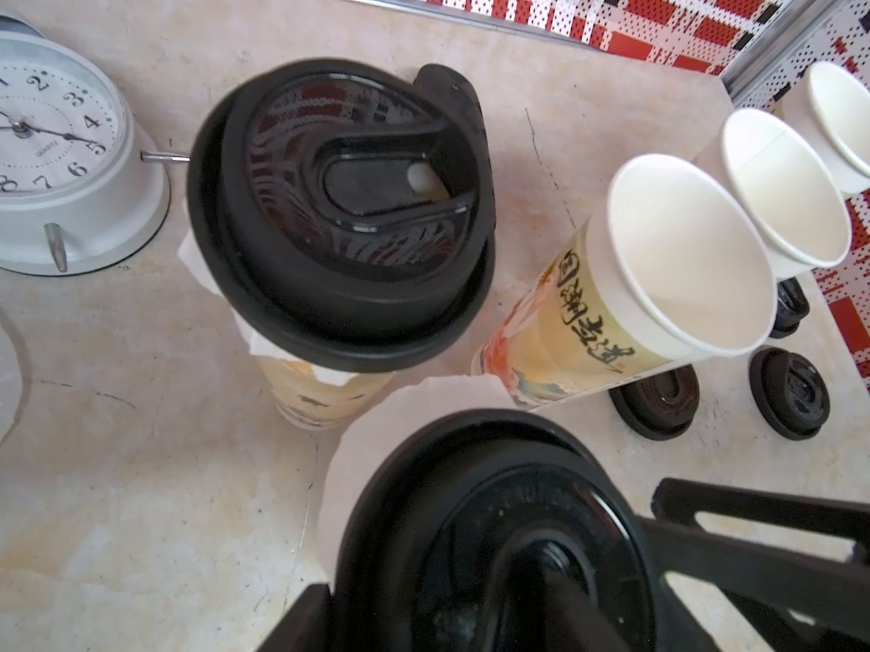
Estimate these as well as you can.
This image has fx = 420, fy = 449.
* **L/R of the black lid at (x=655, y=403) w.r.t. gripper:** right
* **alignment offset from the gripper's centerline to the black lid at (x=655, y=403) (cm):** 17.8 right / 9.1 down
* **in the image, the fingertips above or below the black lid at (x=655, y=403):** below
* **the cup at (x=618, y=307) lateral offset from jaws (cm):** 7.1 right
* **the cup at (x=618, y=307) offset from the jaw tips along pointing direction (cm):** 9.5
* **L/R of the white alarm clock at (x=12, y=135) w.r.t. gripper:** left
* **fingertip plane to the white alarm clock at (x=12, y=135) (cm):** 18.3
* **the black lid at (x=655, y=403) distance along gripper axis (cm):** 22.9
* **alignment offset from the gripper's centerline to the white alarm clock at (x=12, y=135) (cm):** 22.2 left / 9.1 up
